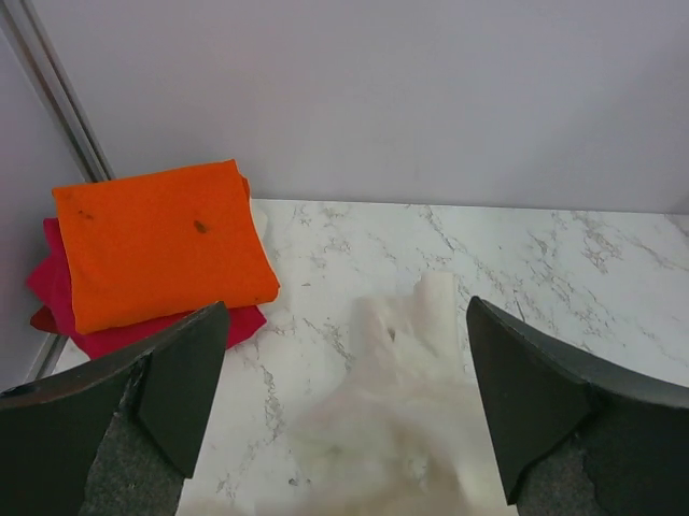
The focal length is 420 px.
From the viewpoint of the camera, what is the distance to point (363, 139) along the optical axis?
61.0 centimetres

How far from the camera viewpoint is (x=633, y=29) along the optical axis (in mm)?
489

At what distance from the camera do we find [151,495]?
0.305ft

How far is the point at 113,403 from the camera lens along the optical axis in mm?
78

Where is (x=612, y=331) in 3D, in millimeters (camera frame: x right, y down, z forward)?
(354, 98, 565)

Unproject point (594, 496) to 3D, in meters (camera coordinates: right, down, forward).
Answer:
(0.044, 0.042, 0.074)

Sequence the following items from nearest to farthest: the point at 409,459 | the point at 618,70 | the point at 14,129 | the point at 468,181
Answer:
the point at 409,459 → the point at 14,129 → the point at 618,70 → the point at 468,181

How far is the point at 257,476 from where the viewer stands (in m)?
0.43

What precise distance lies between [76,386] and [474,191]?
0.68 meters

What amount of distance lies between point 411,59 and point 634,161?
39.1cm

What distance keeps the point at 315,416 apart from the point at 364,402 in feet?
0.19

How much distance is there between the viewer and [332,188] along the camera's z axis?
0.69 m

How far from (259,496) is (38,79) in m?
0.56

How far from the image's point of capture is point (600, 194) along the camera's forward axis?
27.19 inches

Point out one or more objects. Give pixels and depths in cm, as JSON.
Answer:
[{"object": "cloth", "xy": [404, 398], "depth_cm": 47.5}]

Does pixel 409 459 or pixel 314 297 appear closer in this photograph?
pixel 409 459

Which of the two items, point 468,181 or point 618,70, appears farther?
point 468,181

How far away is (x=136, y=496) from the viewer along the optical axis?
87mm
